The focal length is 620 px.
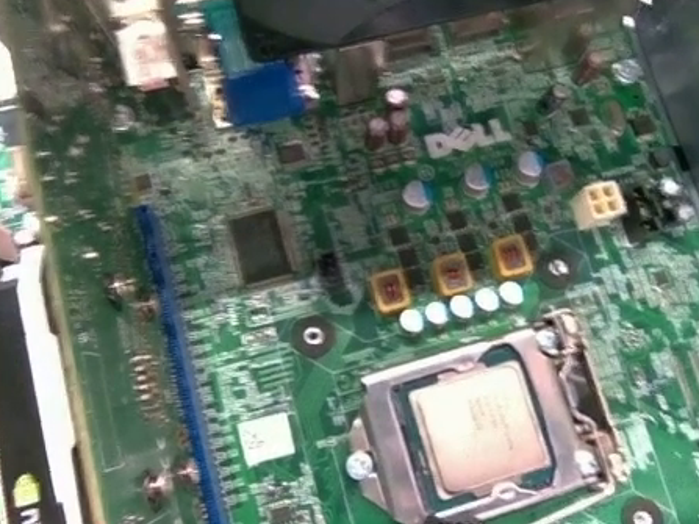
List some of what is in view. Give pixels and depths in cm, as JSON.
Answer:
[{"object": "cpu", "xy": [479, 429], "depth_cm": 16.6}, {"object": "green motherboard", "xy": [282, 396], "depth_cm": 17.3}]

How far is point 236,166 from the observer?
0.188 metres

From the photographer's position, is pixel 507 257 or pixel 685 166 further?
pixel 685 166

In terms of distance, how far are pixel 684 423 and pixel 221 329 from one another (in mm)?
137

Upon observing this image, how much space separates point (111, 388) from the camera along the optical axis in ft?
0.382

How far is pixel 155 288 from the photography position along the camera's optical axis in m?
0.166

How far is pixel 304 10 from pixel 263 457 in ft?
0.373

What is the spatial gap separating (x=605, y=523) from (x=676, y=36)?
149 millimetres

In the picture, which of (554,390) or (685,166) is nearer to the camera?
(554,390)

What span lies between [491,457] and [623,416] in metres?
0.042

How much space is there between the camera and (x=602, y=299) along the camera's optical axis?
7.11 inches

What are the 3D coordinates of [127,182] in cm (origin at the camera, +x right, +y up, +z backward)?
(-6.0, 2.2, -17.2)

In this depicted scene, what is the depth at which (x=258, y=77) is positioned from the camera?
0.561ft

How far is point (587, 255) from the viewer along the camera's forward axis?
0.184 m

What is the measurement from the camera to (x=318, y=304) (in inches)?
7.05

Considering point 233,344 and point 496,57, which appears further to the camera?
point 496,57

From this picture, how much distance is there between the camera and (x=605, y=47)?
0.653 feet

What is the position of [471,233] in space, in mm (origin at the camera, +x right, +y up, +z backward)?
(37, 8, -184)
